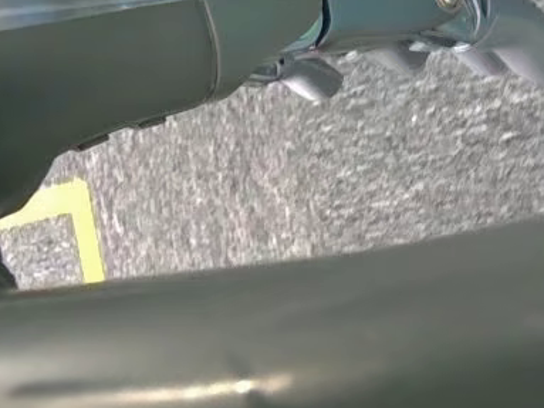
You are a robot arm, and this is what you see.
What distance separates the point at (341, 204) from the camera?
Around 59.0 cm.

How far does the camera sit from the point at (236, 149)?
Its depth is about 65.9 cm.

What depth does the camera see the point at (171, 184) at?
It's roughly 71.7 cm from the lens.

